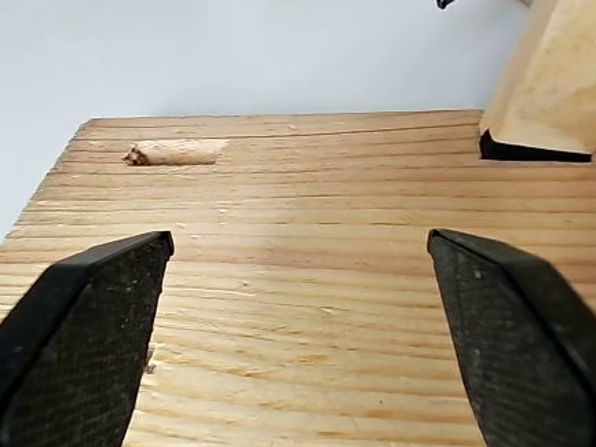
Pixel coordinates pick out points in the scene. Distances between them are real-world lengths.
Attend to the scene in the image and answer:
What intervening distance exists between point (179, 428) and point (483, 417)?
0.074m

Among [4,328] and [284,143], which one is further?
[284,143]

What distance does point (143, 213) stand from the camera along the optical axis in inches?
6.24

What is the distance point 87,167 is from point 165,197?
0.154 ft

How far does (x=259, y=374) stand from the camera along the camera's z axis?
4.51 inches

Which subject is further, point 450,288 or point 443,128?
point 443,128

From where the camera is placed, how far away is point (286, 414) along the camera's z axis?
0.355ft

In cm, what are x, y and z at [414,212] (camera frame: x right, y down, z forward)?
(4.2, -0.4, 14.9)

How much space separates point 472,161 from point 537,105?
2.9 cm

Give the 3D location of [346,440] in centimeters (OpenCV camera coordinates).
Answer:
(1.2, 5.3, 10.4)

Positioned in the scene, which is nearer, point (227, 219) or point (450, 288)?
point (450, 288)

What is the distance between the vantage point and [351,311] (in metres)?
0.125

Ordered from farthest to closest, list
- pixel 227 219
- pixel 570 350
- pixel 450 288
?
pixel 227 219, pixel 450 288, pixel 570 350

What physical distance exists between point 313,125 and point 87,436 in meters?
0.148

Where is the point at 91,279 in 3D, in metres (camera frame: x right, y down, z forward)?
(-0.033, 0.009, 0.066)

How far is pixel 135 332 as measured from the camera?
0.081m

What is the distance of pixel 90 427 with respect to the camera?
0.211ft

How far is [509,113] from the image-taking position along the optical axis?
0.161 meters

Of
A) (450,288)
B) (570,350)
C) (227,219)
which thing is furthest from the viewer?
(227,219)

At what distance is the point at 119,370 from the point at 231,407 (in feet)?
0.148

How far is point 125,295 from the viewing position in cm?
7.8

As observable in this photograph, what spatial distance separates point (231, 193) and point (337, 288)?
59mm

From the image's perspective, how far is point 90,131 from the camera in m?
0.198
